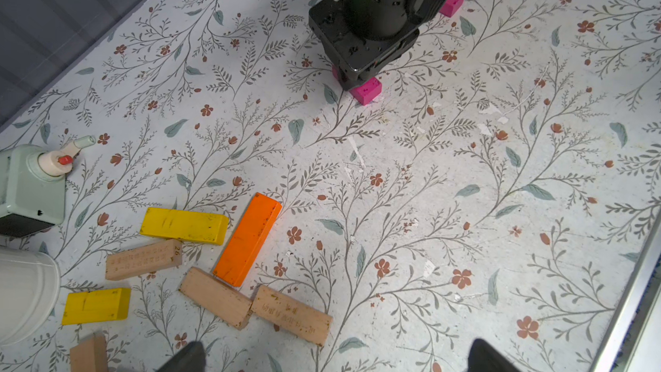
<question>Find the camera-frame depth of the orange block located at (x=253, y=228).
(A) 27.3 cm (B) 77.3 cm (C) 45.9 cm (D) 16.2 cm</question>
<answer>(A) 27.3 cm</answer>
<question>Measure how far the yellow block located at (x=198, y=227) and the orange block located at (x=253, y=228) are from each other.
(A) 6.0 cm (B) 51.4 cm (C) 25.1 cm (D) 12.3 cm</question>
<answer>(A) 6.0 cm</answer>
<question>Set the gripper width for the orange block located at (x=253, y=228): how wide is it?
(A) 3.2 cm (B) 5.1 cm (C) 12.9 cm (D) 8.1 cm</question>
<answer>(A) 3.2 cm</answer>
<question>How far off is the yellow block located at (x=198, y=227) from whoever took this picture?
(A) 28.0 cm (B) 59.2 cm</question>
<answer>(A) 28.0 cm</answer>
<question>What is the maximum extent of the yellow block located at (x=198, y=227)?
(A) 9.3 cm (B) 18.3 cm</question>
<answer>(A) 9.3 cm</answer>
